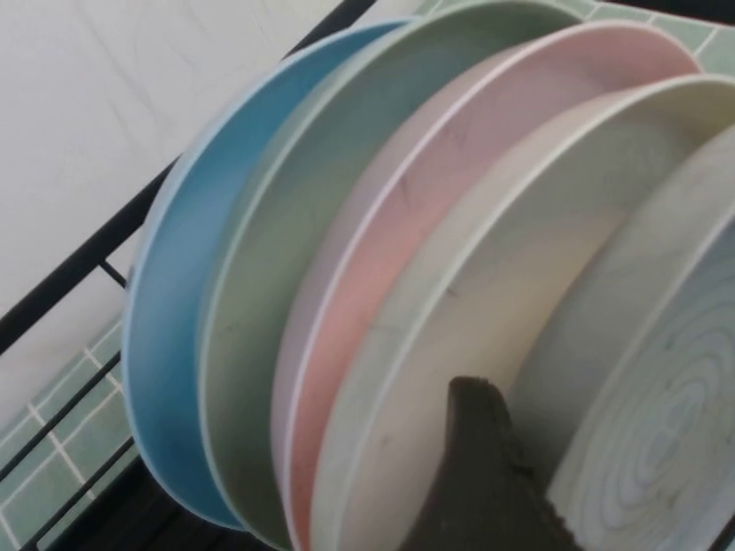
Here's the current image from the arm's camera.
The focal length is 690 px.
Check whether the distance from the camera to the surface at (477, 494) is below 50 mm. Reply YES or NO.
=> NO
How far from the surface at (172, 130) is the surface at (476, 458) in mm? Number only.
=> 435
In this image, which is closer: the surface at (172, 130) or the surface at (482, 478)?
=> surface at (482, 478)
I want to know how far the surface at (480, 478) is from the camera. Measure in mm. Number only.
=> 83
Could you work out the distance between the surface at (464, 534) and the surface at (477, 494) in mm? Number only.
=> 9
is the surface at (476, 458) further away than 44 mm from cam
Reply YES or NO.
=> YES
